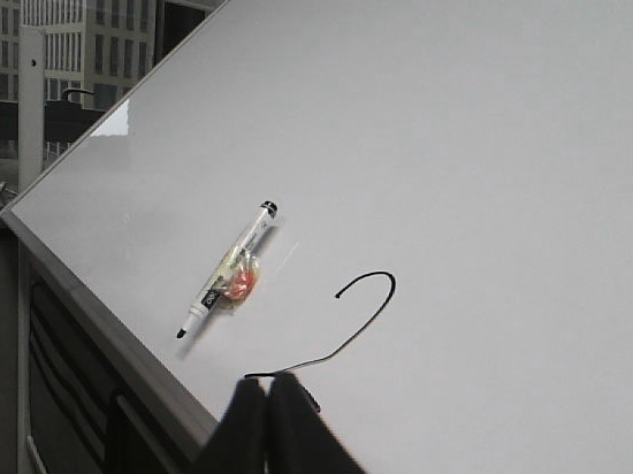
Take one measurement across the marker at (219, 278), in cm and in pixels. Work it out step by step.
Real size ≈ 13.7 cm
Edges: (179, 337), (273, 202)
Size in pixels = sqrt((273 - 179)^2 + (337 - 202)^2) = 165 px
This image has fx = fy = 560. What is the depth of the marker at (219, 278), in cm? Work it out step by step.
Depth = focal length * real size / size in pixels = 560 * 13.7 / 165 = 46.5 cm
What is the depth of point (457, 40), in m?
0.533
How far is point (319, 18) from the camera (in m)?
0.754
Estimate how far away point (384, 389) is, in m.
0.334
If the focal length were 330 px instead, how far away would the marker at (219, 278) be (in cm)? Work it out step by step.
Depth = focal length * real size / size in pixels = 330 * 13.7 / 165 = 27.4 cm
